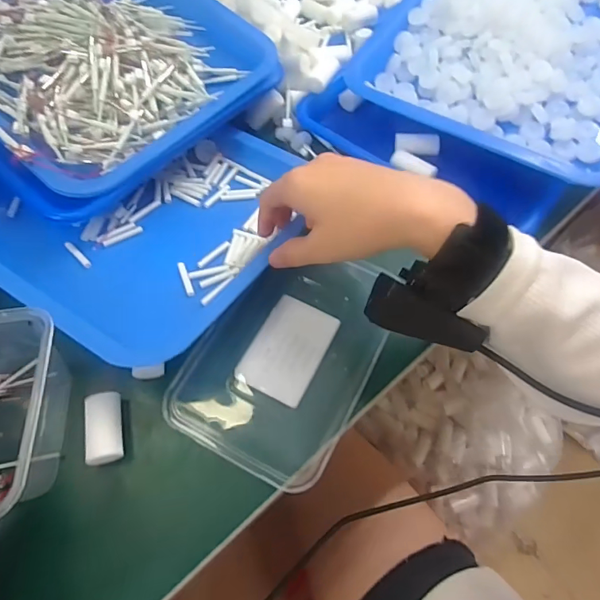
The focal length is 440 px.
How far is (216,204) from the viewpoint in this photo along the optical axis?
0.38 metres

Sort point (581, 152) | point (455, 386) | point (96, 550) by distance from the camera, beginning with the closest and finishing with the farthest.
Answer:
point (96, 550), point (581, 152), point (455, 386)

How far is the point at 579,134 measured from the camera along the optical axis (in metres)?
0.35

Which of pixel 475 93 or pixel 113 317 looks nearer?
pixel 113 317

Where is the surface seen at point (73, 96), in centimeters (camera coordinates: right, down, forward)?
(-18.5, -17.0, 36.5)

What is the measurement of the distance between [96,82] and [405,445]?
59.2 centimetres

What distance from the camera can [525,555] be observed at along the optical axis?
93.5 cm

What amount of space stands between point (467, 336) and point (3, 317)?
0.29m

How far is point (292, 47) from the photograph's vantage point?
0.42 metres

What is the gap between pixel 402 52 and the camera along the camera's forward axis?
40.4 cm

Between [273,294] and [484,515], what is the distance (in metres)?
0.55

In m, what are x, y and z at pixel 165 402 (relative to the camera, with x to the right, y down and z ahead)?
(-0.089, 0.067, 0.319)

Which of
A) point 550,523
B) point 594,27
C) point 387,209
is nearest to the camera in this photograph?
point 387,209

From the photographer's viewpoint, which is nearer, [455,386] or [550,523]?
[455,386]

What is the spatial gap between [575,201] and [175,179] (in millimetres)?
360

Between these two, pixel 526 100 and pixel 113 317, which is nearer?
pixel 113 317

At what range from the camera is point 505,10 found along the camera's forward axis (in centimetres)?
38.1

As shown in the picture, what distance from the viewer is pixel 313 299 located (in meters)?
0.34

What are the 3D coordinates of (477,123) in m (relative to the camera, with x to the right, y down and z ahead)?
(0.161, -0.160, 0.366)

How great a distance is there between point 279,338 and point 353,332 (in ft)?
0.18

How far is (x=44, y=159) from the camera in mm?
344

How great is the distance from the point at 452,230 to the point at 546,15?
1.088 ft

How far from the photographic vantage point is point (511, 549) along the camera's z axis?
0.93m
